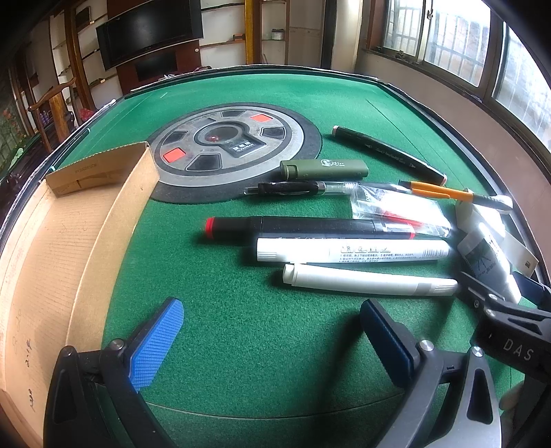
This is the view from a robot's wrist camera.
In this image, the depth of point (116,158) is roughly 15.1 centimeters.
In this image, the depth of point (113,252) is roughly 11.4 centimeters.
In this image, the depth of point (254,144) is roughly 20.7 centimeters.
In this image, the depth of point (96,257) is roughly 9.5 centimeters.
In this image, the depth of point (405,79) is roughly 95.9 centimeters.
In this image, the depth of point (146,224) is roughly 14.6 centimeters.
